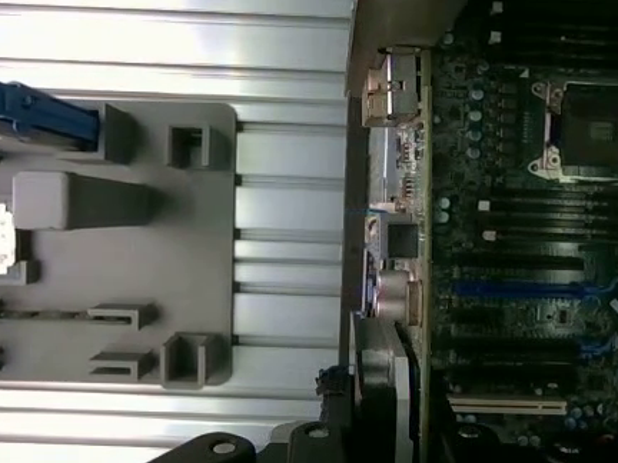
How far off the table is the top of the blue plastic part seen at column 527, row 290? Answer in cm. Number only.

2.2

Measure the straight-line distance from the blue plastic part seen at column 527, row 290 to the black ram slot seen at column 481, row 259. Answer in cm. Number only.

4.0

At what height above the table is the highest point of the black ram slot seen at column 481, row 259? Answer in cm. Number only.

1.5

